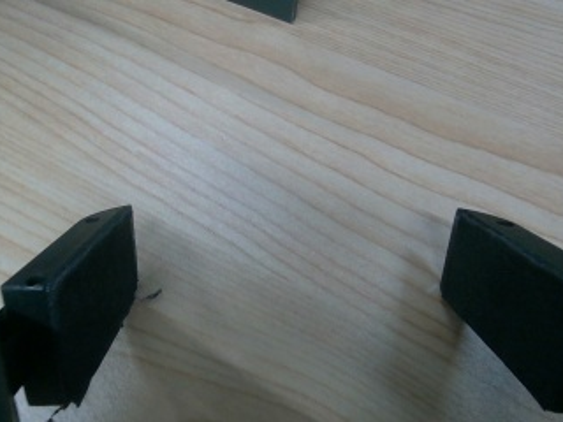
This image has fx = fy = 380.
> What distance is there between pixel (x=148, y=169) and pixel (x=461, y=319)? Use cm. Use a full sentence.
The actual distance between pixel (x=148, y=169) and pixel (x=461, y=319) is close to 9.7 cm.
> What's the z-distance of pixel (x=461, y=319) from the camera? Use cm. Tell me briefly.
The camera depth at pixel (x=461, y=319) is 9.9 cm.
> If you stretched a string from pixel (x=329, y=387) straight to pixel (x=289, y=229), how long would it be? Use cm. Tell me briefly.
Between pixel (x=329, y=387) and pixel (x=289, y=229), the distance is 4.2 cm.
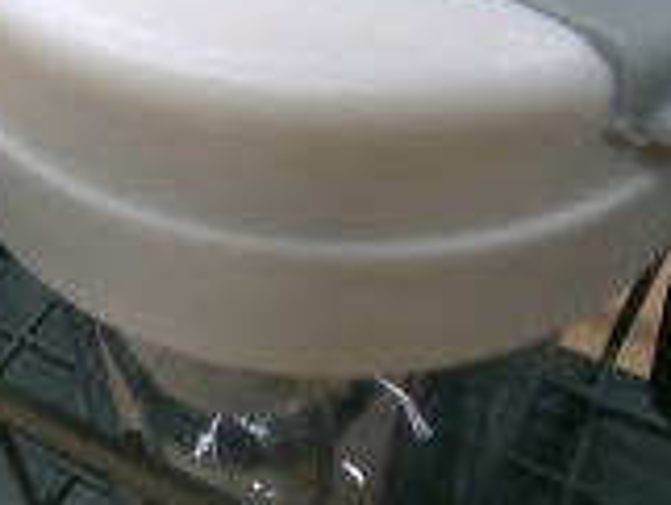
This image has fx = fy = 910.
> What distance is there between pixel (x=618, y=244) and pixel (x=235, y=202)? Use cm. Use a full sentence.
The actual distance between pixel (x=618, y=244) and pixel (x=235, y=202) is close to 3.3 cm.
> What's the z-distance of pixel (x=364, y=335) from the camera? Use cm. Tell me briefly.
The camera depth at pixel (x=364, y=335) is 7.7 cm.
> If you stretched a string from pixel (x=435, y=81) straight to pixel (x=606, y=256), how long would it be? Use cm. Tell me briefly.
Between pixel (x=435, y=81) and pixel (x=606, y=256), the distance is 2.5 cm.
